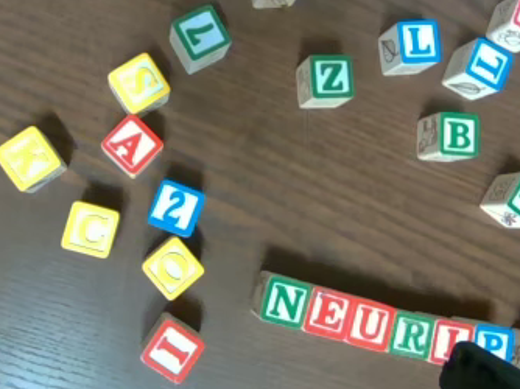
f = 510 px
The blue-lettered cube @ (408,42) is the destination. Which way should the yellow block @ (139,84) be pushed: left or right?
Right.
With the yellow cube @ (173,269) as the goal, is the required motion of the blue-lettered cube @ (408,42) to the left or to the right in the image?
Left.
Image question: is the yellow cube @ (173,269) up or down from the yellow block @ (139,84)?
Down.
